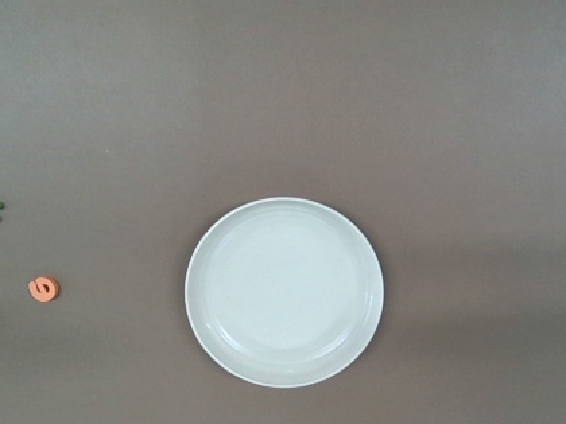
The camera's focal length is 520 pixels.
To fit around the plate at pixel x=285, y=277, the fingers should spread 19.8 cm.
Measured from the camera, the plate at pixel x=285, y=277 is 53.8 cm away.
